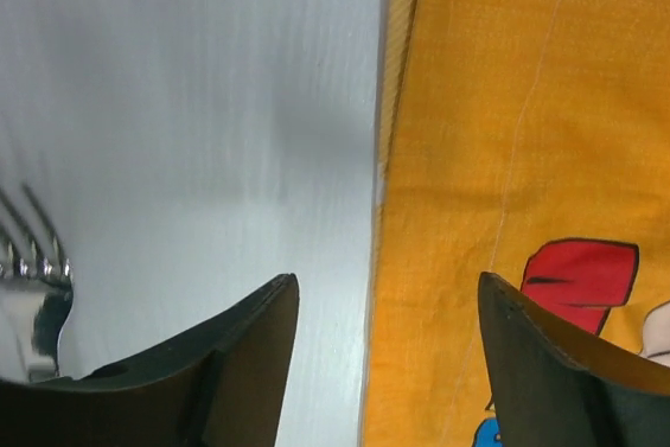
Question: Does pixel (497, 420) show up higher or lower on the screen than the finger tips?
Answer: lower

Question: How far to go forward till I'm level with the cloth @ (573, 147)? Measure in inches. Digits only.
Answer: 2.5

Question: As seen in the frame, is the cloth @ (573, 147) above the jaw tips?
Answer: yes

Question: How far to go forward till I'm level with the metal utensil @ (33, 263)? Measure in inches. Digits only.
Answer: 0.4

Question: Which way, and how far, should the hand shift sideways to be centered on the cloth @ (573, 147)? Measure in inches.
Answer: right by 2.9

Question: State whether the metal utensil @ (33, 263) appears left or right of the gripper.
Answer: left

